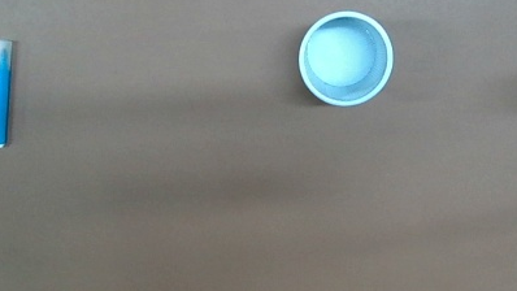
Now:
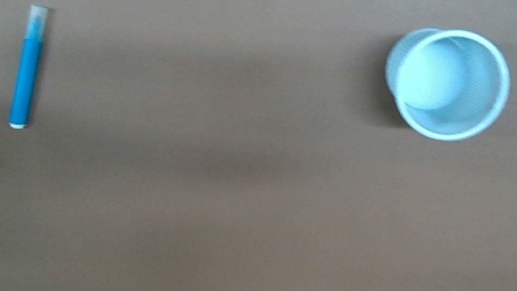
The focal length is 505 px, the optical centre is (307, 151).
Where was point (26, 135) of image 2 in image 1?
[7, 154]
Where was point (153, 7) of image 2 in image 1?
[100, 28]
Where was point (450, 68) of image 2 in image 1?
[357, 47]
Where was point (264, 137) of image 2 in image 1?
[209, 128]
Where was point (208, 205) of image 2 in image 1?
[170, 195]
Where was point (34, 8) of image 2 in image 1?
[0, 42]
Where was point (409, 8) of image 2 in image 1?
[315, 1]
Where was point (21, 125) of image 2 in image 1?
[1, 144]
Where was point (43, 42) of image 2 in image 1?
[11, 70]
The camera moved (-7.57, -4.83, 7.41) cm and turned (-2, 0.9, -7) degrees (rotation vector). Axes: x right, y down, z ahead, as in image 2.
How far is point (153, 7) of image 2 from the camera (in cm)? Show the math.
Match in image 1: (100, 28)
Lens distortion: small
Without the rotation = (100, 28) rotated by (2, -0.9, 7) degrees = (106, -17)
Parallax in x = 106 - 153 = -47 px
Pixels from centre = 106 - 307 = -201 px
Depth = (focal length * move right - pixels from centre * move ahead) / parallax = (505 * (-7.57) - (-201) * 7.41) / (-47) = (-3822.85 - (-1489.41)) / (-47) = -2333.44 / (-47) = 49.6 cm
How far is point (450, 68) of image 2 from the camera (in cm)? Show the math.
Match in image 1: (357, 47)
Lens distortion: small
Without the rotation = (357, 47) rotated by (2, -0.9, 7) degrees = (363, 35)
Parallax in x = 363 - 450 = -87 px
Pixels from centre = 363 - 307 = 56 px
Depth = (focal length * move right - pixels from centre * move ahead) / parallax = (505 * (-7.57) - 56 * 7.41) / (-87) = (-3822.85 - 414.96) / (-87) = -4237.81 / (-87) = 48.7 cm
